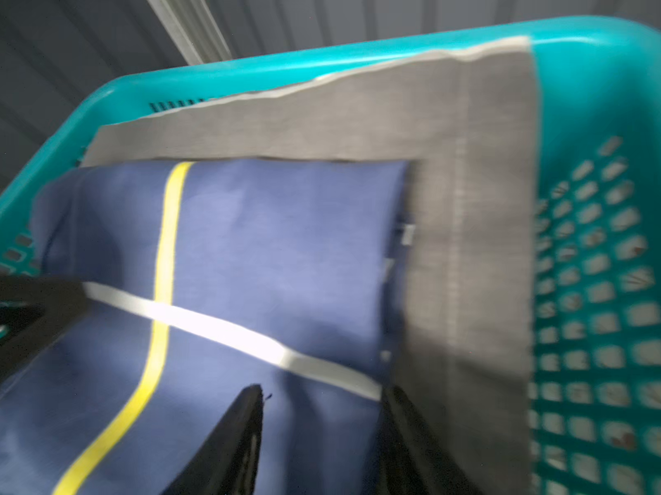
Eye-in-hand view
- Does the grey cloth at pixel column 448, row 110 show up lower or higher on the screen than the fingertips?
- higher
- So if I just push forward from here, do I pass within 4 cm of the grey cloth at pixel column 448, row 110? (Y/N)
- N
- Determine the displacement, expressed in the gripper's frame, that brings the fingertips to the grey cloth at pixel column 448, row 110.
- right 4.7 cm, then up 8.3 cm, then forward 6.0 cm
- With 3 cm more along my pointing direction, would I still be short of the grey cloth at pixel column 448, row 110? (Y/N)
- Y
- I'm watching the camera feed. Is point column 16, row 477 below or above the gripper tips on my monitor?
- below
